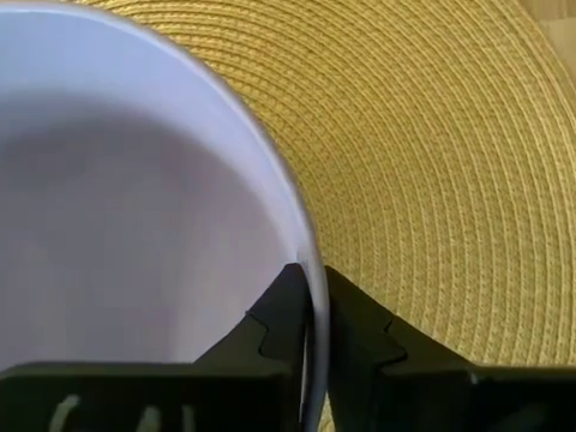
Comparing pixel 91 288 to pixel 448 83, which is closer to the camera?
pixel 91 288

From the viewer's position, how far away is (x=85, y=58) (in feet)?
0.329

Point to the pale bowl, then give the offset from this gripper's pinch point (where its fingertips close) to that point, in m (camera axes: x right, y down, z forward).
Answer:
(73,216), offset (-0.079, -0.020, 0.018)

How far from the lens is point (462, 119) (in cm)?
15.7

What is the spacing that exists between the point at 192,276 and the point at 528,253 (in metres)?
0.127

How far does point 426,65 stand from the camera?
0.160m

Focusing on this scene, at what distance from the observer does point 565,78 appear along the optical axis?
156 mm

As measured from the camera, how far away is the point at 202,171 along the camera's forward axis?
0.118 metres

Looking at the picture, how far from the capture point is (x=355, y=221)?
6.15 inches

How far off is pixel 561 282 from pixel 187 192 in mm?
143

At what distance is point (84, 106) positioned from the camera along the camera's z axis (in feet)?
0.376

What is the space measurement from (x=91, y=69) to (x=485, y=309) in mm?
157

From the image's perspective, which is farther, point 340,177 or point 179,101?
point 340,177

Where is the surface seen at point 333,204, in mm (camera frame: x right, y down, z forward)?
(18, -5, 157)

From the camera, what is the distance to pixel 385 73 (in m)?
0.161

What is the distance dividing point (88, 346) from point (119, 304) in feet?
0.058

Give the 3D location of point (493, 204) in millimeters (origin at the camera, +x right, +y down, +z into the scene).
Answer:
(81, -4, 154)

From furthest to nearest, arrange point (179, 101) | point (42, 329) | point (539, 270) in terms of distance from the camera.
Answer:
point (539, 270) → point (42, 329) → point (179, 101)
